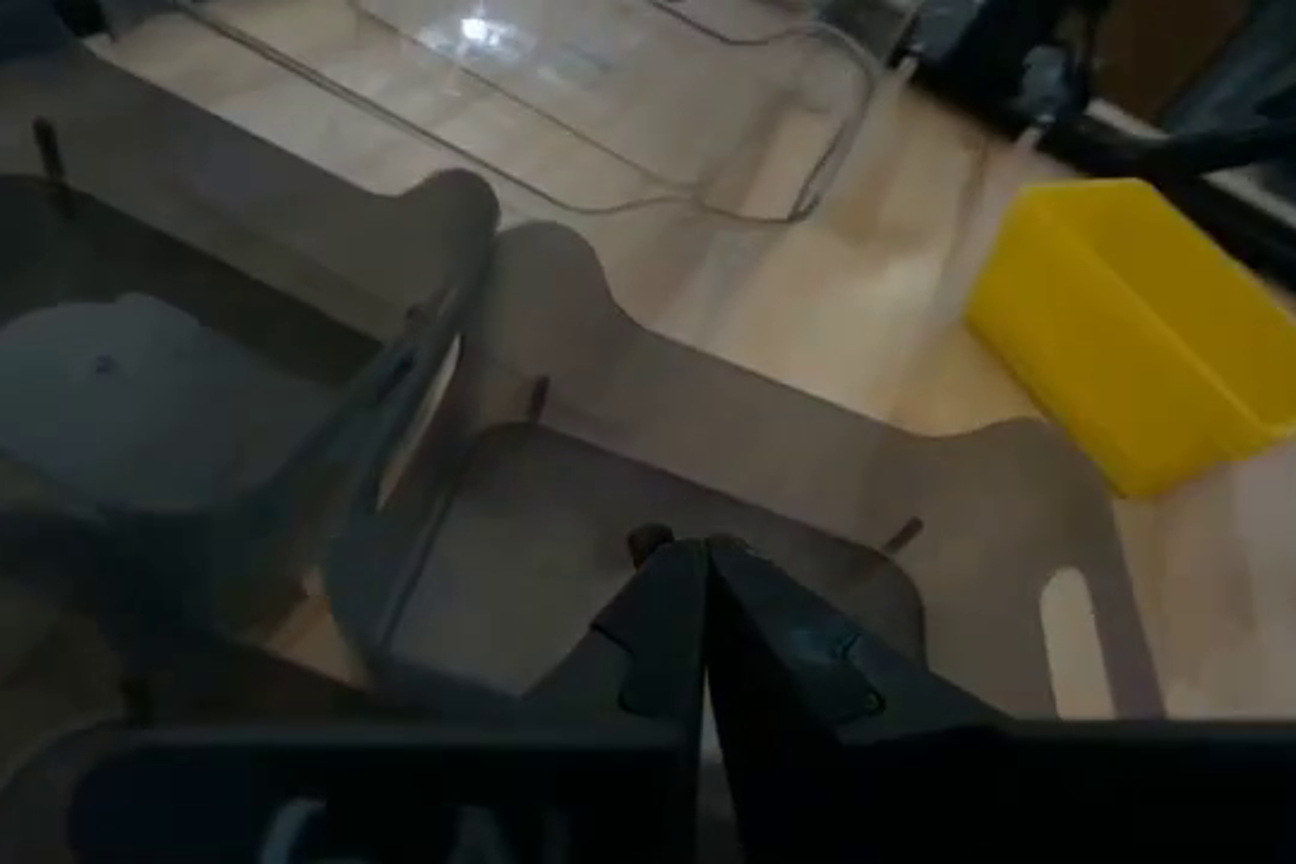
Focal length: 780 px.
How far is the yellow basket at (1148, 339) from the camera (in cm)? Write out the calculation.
Physical size ≈ 14.5 cm
Opposite edges: (1006, 214), (1255, 450)
Apparent size = √((1255 - 1006)² + (450 - 214)²) = 343 px
Depth = focal length × physical size / apparent size = 780 × 14.5 / 343 = 33.0 cm
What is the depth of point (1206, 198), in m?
0.578
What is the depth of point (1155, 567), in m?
0.341
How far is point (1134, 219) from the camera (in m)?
0.407
